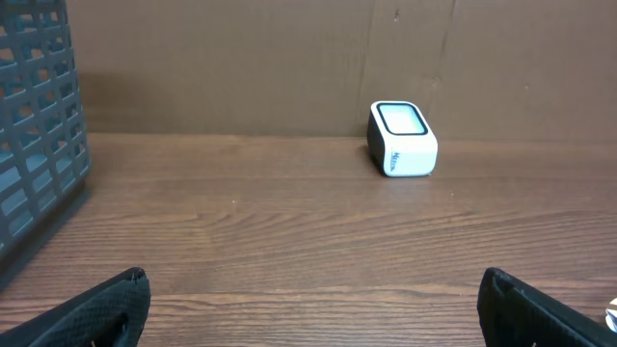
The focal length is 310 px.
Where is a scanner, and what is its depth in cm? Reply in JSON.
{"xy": [402, 138], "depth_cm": 48.5}
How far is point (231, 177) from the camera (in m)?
0.473
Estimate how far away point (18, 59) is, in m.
0.265
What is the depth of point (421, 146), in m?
0.484
